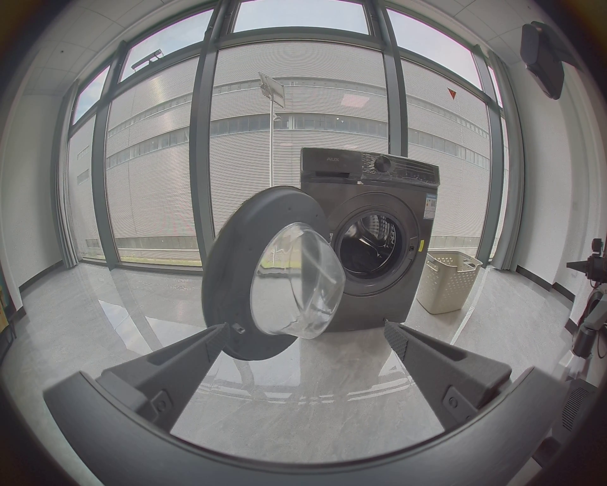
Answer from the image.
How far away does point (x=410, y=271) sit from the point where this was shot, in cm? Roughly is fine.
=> 67cm.
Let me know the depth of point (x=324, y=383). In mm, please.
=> 518mm.
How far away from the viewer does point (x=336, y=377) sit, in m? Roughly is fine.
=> 0.54m.
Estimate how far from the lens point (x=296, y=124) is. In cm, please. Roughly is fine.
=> 104cm.
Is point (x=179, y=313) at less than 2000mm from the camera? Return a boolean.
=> True
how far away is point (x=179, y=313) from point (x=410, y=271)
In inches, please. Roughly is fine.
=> 52in.
